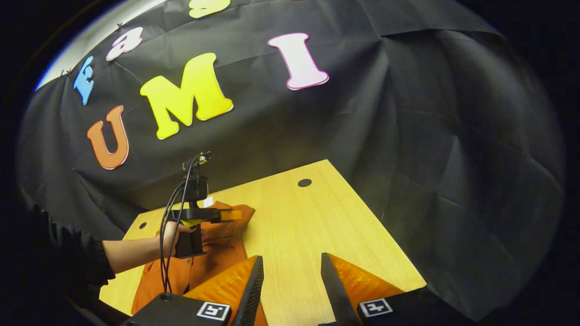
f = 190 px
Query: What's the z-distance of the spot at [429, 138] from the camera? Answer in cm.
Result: ~59.1 cm
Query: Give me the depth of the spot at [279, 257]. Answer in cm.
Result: ~40.8 cm
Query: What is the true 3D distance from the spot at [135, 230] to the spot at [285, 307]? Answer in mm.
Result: ~885 mm
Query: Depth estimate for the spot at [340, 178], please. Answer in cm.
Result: ~68.0 cm
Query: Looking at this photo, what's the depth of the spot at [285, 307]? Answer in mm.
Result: ~267 mm
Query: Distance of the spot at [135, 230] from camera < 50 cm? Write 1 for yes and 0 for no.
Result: 0
